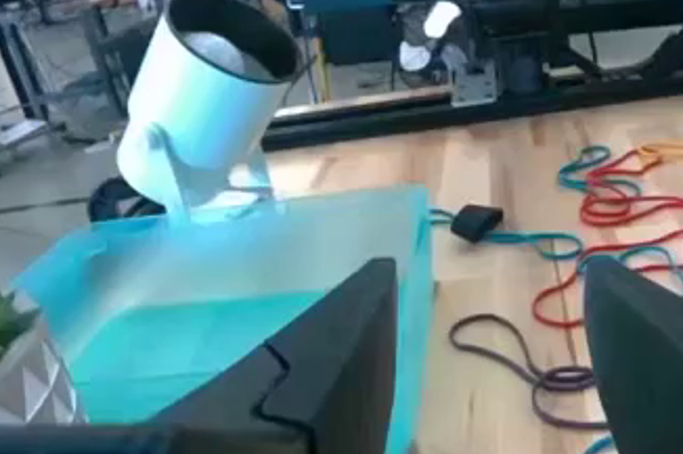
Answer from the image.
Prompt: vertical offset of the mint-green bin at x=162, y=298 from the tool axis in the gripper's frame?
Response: Down by 151 millimeters.

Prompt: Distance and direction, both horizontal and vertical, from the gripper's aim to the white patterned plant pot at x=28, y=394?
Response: Left by 142 millimeters; down by 88 millimeters.

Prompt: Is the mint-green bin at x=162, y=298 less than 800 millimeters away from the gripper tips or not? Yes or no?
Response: Yes.

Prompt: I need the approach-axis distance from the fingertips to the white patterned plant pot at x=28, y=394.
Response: 84 millimeters.

